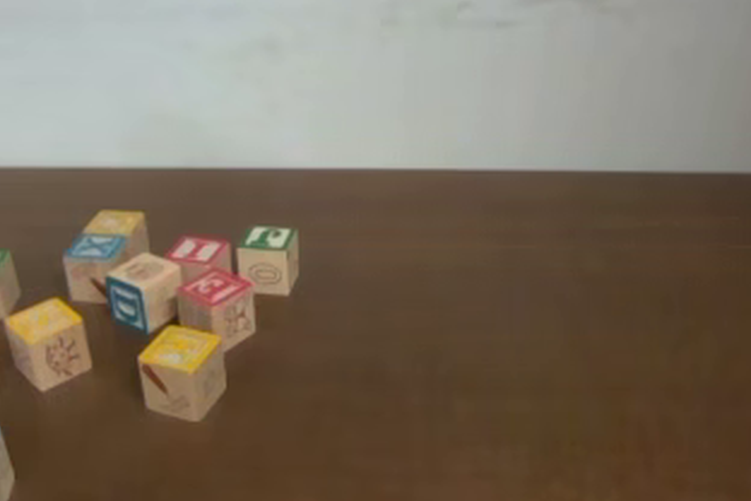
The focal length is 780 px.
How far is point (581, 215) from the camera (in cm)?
54.5
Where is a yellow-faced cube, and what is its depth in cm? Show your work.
Position in the image: (49, 340)
Edges: (33, 306), (65, 379)
Span in pixels = √((65 - 33)² + (379 - 306)²) = 80 px
Physical span ≈ 4.0 cm
Depth = focal length × physical span / span in pixels = 780 × 4.0 / 80 = 39.0 cm
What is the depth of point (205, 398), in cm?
37.2
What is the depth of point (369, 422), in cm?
36.6
